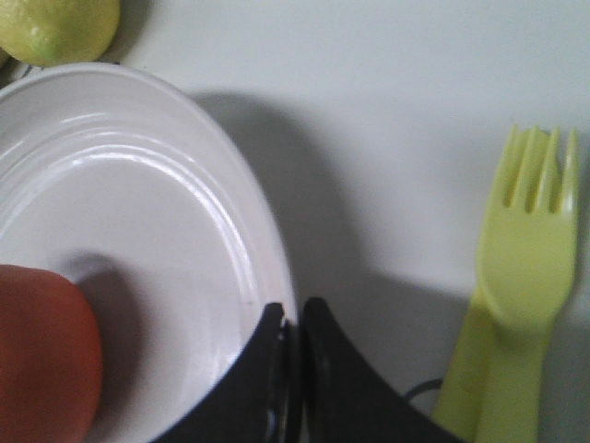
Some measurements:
Is distance camera to the point at (x=472, y=409) smaller than 20 centimetres? Reply YES or NO. YES
Need depth of the point at (x=53, y=253) from the camera. (Unit: centimetres) Roughly is fine. Just the number. 18
For the point at (x=508, y=401) and the point at (x=322, y=29), whose distance to the camera is larger? point at (x=322, y=29)
Which one is closer up, the point at (x=203, y=53) or the point at (x=559, y=240)? point at (x=559, y=240)
